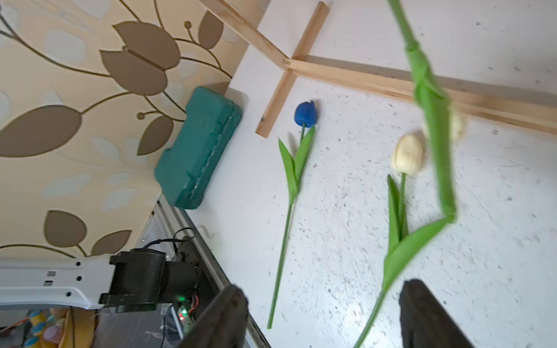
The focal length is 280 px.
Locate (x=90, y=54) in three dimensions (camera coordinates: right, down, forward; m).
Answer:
(-0.377, -0.231, 0.604)

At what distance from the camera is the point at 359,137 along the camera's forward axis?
38.3cm

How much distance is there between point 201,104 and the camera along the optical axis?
67.5cm

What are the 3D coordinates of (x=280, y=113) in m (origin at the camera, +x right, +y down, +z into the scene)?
(0.009, -0.113, 0.534)

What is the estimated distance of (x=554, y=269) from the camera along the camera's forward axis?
20.6 centimetres

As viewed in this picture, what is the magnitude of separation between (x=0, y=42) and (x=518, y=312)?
82.6 cm

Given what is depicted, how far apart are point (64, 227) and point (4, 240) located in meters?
0.092

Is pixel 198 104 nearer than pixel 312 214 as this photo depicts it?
No

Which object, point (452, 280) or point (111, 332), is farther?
point (111, 332)

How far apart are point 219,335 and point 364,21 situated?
0.473 m

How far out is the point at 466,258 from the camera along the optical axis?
10.05 inches

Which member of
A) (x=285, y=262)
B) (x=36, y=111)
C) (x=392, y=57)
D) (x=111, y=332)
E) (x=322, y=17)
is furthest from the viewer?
(x=111, y=332)

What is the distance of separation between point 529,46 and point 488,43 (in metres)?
0.041

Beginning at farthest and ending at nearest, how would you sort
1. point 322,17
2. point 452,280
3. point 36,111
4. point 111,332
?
1. point 111,332
2. point 36,111
3. point 322,17
4. point 452,280

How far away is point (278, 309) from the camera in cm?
41.9

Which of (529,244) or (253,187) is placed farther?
(253,187)

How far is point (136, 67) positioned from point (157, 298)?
0.453 m

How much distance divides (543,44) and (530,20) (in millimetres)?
34

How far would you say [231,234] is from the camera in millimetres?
549

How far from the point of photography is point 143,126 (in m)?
0.714

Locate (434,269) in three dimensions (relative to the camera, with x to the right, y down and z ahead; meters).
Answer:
(0.162, 0.091, 0.275)

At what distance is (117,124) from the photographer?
0.683 m

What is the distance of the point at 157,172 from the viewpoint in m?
0.750
